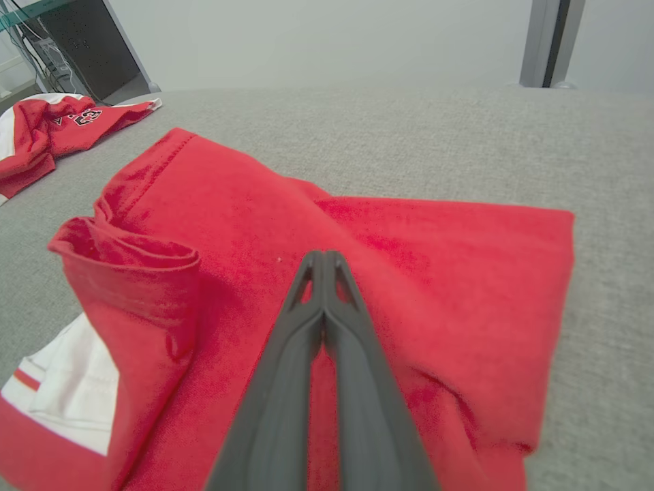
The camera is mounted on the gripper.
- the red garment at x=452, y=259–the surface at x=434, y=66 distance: 22 inches
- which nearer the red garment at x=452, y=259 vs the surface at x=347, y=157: the red garment at x=452, y=259
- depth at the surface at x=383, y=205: 6 inches
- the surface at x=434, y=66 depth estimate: 22 inches
